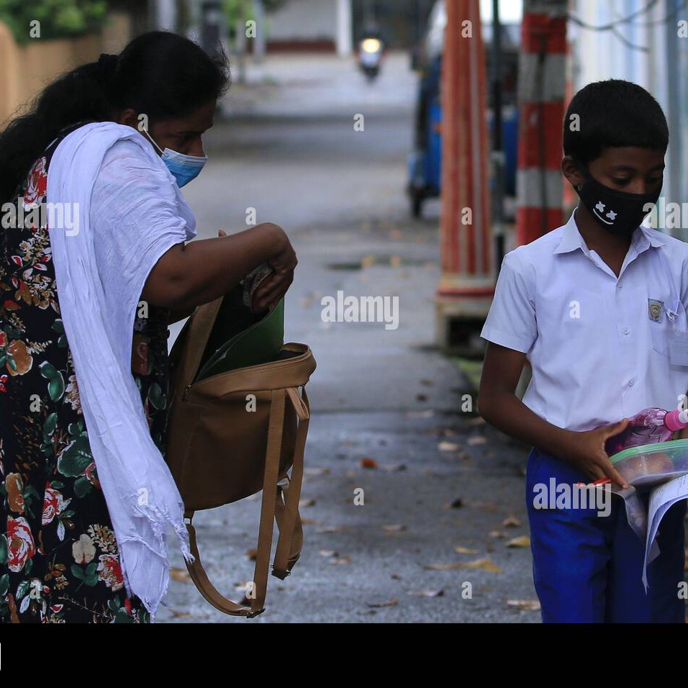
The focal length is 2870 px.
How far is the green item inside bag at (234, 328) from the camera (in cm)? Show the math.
Edges: (239, 287), (239, 368)
Real size ≈ 17.9 cm
Size in pixels = 368 - 287 = 81 px
Depth = focal length * real size / size in pixels = 2870 * 17.9 / 81 = 634.2 cm
